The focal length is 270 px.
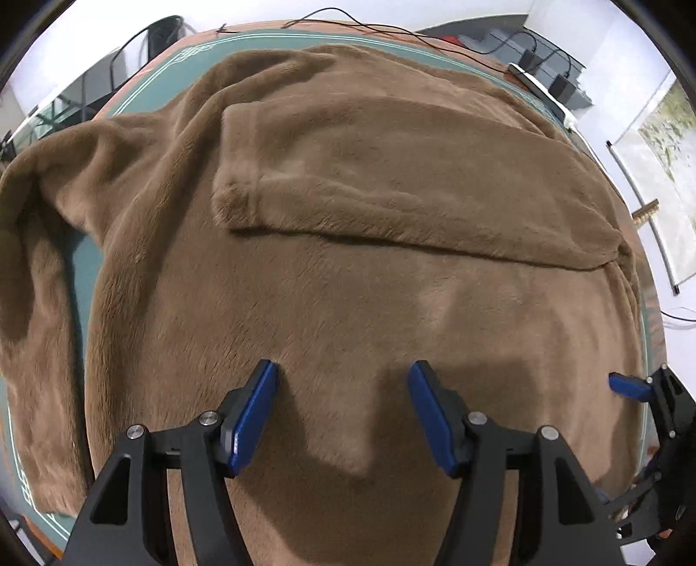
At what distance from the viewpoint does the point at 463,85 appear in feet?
0.75

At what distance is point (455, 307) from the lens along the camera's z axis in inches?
5.07

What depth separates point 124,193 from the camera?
0.409ft

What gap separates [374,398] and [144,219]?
0.15m

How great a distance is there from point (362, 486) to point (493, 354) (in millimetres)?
92

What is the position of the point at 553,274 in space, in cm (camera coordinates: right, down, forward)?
(15.1, -1.5, 14.7)

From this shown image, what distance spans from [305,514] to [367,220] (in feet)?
0.48

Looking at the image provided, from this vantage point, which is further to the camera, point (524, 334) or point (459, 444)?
point (524, 334)

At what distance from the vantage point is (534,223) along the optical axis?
149 mm

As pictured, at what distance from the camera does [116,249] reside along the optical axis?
10.2 cm

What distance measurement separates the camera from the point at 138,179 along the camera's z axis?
131 millimetres

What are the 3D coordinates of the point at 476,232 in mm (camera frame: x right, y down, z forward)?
(79, -37, 140)

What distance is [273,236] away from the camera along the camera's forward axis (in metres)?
0.13

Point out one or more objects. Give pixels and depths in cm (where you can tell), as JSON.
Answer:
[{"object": "brown fleece garment", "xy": [348, 270], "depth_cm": 12.9}, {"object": "power strip", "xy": [540, 87]}, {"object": "wall chart", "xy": [653, 173]}]

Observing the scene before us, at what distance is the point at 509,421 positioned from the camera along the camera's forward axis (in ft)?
0.36

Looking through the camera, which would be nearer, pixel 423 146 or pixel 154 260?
pixel 154 260

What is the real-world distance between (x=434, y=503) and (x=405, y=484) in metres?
0.02
